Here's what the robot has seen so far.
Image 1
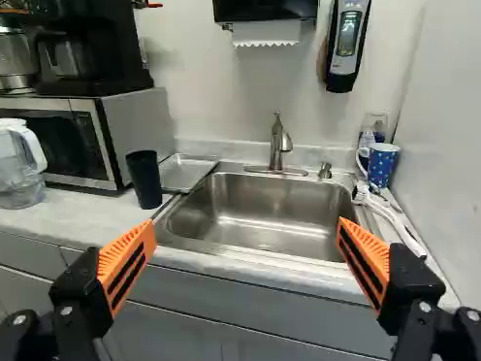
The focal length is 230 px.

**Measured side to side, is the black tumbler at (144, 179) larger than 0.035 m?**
yes

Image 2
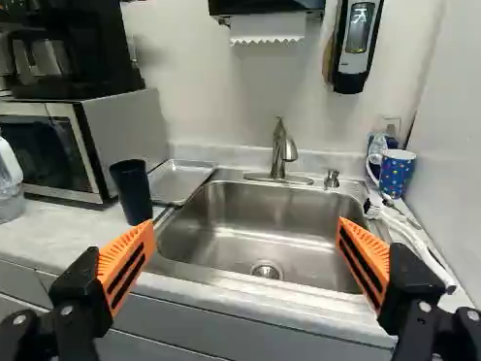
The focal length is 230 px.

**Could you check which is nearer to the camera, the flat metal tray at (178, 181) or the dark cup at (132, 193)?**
the dark cup

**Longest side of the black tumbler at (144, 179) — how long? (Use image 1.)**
0.183 m

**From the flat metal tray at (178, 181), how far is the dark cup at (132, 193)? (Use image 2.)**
0.279 m

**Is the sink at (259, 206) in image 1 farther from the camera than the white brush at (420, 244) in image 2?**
yes

